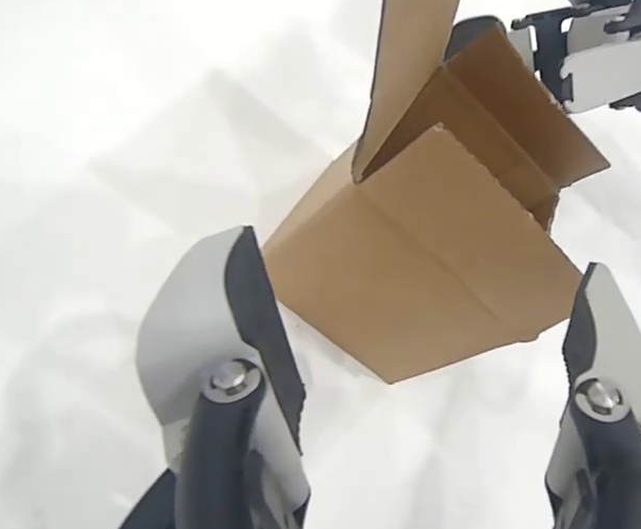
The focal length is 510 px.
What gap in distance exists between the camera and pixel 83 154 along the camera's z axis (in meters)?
0.20

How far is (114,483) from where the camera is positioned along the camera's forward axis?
0.16m

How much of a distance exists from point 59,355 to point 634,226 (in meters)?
0.44

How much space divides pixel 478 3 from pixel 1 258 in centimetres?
39.2

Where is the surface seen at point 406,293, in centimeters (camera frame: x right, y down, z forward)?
(3.0, 1.0, 17.2)

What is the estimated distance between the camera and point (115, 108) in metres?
0.21

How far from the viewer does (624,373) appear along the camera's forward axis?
0.274 feet

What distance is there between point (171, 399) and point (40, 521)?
87 millimetres

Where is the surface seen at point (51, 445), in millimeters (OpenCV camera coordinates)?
(-76, 51, 157)

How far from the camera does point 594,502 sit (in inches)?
2.56

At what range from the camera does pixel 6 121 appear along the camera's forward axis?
0.19 m

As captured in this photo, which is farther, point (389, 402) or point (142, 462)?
point (389, 402)

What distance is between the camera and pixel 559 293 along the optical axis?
0.481 feet

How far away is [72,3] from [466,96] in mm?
161

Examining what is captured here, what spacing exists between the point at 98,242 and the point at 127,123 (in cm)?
5.2

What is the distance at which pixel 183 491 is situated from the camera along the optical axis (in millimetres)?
77

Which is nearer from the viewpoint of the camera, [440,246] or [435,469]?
[440,246]

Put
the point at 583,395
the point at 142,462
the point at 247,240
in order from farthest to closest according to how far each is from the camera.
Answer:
the point at 142,462 → the point at 247,240 → the point at 583,395

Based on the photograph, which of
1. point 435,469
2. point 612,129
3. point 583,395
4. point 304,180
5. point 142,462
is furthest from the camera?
point 612,129

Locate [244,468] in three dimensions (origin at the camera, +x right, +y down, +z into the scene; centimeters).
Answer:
(-1.1, 3.1, 7.9)

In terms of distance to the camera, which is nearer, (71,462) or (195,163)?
(71,462)

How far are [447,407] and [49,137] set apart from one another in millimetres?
194

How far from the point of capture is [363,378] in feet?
0.71
